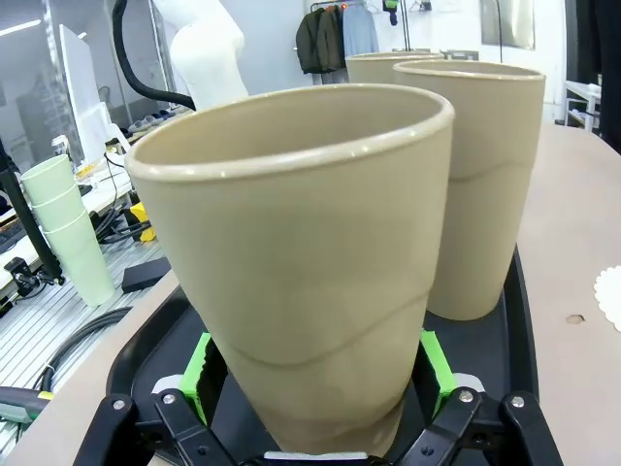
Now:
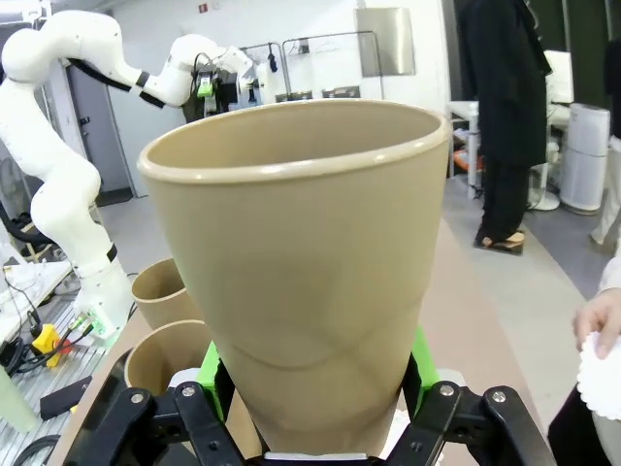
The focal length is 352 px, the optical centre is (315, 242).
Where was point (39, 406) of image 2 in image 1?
[122, 277]
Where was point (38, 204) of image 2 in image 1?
[183, 39]
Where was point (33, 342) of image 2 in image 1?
[131, 207]
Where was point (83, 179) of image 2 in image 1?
[234, 34]
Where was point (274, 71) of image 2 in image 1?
[393, 24]
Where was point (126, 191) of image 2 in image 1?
hidden
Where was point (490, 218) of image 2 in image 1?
hidden
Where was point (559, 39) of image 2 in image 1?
out of view
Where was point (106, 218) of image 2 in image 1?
hidden
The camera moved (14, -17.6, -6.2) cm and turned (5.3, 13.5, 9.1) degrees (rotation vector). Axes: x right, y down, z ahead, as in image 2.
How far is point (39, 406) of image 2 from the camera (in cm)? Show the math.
In image 1: (122, 277)
Lens distortion: too large to triangulate
Depth by eye ≈ 53.4 cm
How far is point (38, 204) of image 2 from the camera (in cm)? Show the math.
In image 1: (183, 39)
Lens distortion: too large to triangulate
Depth by eye ≈ 51.2 cm
